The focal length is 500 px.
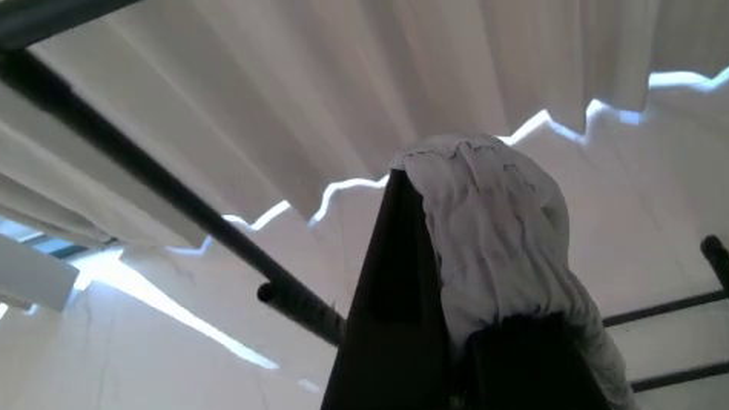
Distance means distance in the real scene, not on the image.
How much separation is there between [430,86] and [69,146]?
0.893 meters

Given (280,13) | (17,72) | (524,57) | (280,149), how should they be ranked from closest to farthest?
(17,72)
(280,13)
(524,57)
(280,149)

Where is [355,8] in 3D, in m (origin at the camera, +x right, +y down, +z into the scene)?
(-0.017, -0.397, 0.988)

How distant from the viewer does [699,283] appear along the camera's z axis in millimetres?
1089

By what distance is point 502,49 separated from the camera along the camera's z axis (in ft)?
3.770

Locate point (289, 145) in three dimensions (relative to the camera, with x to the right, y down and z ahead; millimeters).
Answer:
(-202, -165, 1372)

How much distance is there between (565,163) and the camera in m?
1.344

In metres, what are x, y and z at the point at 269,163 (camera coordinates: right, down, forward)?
(-0.255, -0.113, 1.364)

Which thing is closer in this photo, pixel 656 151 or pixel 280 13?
pixel 280 13

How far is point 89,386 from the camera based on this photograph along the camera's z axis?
5.045 feet

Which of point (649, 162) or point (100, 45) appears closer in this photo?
point (100, 45)

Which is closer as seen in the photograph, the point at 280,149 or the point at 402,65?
the point at 402,65

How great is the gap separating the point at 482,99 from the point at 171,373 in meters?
1.160

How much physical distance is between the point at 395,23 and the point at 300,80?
26.3 cm

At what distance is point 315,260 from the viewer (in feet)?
4.882

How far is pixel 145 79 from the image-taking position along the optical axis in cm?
111.2

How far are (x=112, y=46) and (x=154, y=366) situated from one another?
92.4 cm

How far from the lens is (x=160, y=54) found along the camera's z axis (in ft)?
3.422

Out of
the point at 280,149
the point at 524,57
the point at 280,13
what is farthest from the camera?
the point at 280,149

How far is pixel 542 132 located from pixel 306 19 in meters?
0.764

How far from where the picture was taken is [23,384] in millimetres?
1625

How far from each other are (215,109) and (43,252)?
3.029 ft

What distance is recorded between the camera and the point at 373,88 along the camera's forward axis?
1.218 m
